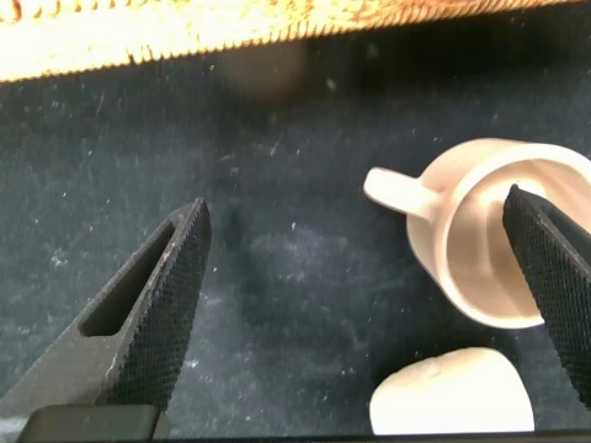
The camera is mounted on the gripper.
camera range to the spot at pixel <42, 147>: 5.6 inches.
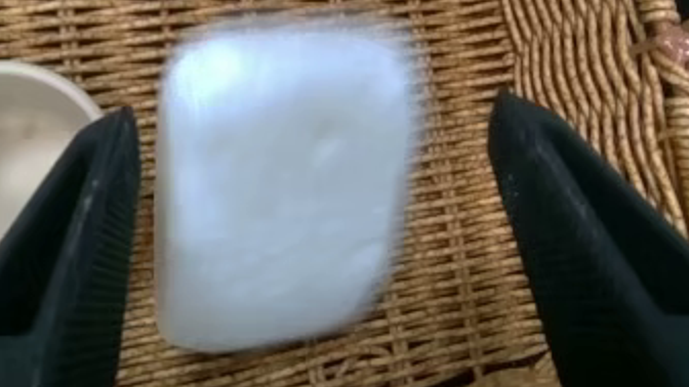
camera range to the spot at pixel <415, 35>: 8.9 inches.
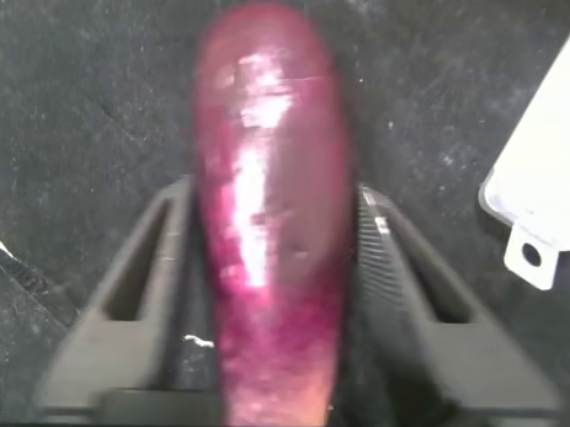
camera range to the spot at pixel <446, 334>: 3.1 inches.
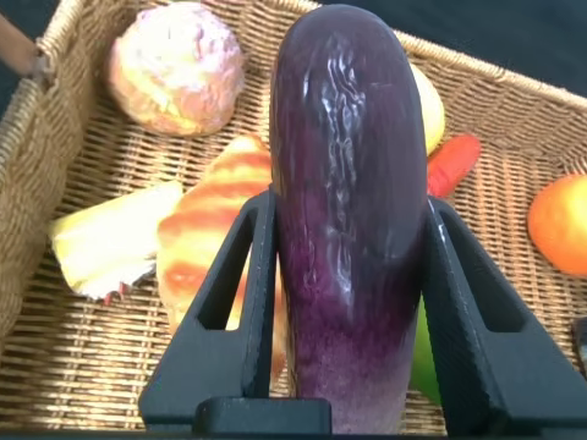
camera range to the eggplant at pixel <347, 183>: 3.5 inches.
